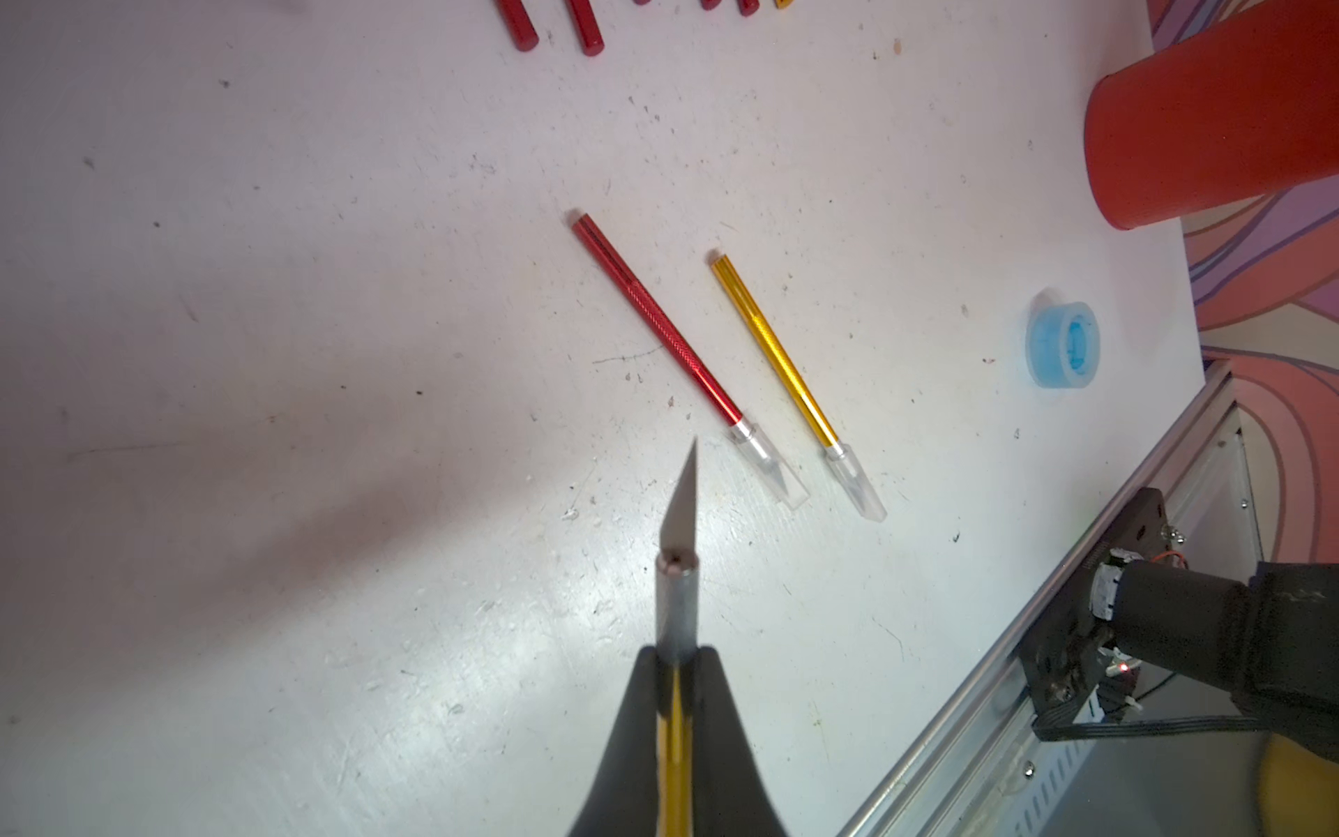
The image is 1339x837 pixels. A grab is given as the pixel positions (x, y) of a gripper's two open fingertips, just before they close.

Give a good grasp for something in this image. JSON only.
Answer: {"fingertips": [[778, 437], [824, 372]]}

